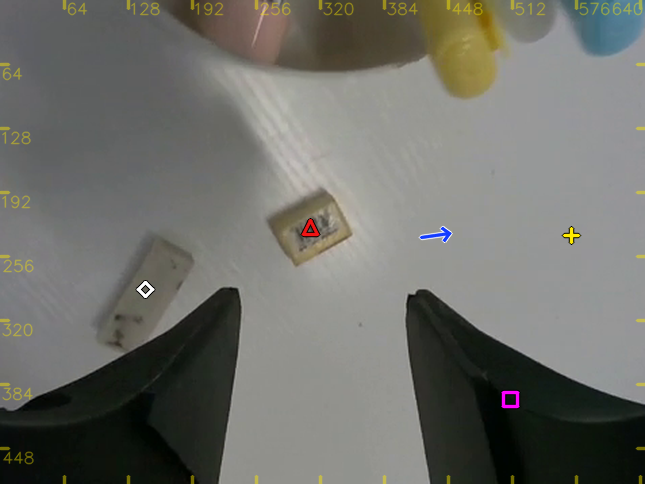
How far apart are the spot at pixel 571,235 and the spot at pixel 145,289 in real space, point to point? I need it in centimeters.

Around 23.6 centimetres

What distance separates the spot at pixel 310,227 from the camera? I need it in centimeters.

Around 25.3 centimetres

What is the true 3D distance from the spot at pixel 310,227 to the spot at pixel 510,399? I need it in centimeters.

Around 18.6 centimetres

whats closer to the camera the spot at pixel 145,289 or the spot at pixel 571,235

The spot at pixel 145,289

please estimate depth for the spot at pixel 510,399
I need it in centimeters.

Around 7.2 centimetres

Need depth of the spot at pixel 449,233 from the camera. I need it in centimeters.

Around 28.6 centimetres

